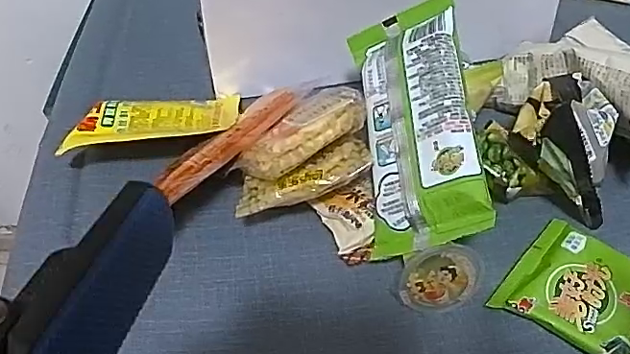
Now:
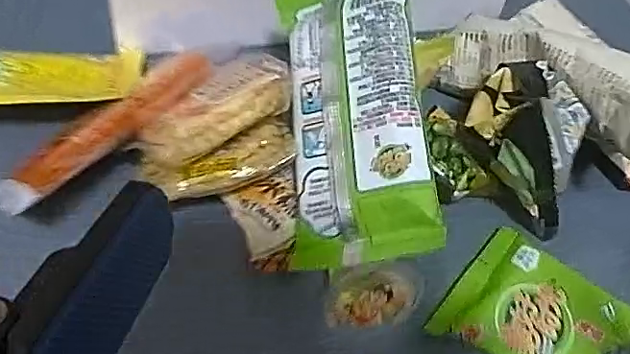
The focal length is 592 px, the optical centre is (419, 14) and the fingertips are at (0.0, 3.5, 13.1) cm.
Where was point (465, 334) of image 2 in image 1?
[519, 306]
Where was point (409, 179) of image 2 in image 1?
[463, 174]
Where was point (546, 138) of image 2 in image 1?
[579, 135]
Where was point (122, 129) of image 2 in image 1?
[226, 153]
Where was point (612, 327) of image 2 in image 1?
out of view
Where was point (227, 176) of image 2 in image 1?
[315, 184]
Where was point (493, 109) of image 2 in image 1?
[535, 116]
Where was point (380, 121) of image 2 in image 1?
[437, 129]
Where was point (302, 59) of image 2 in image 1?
[372, 87]
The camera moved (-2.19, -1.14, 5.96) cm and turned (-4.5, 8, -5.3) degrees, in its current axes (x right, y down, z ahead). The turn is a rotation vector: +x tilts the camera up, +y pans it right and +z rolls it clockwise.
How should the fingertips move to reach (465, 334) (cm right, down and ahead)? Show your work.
Same point in image 1: (519, 306)
Lens distortion: significant, but it mostly cancels in the depth
Corrected for the turn = (519, 306) rotated by (4.5, -8, 5.3) degrees = (410, 251)
Disparity in y = 251 - 334 = -83 px
Pixels from centre = 251 - 14 = 237 px
Depth = (focal length * move down - pixels from centre * move ahead) / disparity = (592 * (-1.14) - 237 * 5.96) / (-83) = (-674.88 - 1412.52) / (-83) = -2087.4 / (-83) = 25.1 cm
Right of the camera: about 2.2 cm
Down from the camera: about 15.2 cm
Offset = (right, down, depth) - fingertips = (2.2, 15.2, 25.1) - (0.0, 3.5, 13.1) = (2.2, 11.7, 12.0) cm
Between the fingers? no
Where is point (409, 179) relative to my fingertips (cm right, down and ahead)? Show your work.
Same point in image 1: (463, 174)
Lens distortion: small
Corrected for the turn = (463, 174) rotated by (4.5, -8, 5.3) degrees = (368, 125)
Disparity in y = 125 - 179 = -54 px
Pixels from centre = 125 - 14 = 111 px
Depth = (focal length * move down - pixels from centre * move ahead) / disparity = (592 * (-1.14) - 111 * 5.96) / (-54) = (-674.88 - 661.56) / (-54) = -1336.44 / (-54) = 24.7 cm
Right of the camera: about -0.4 cm
Down from the camera: about 7.1 cm
Offset = (right, down, depth) - fingertips = (-0.4, 7.1, 24.7) - (0.0, 3.5, 13.1) = (-0.4, 3.6, 11.6) cm
Between the fingers? no
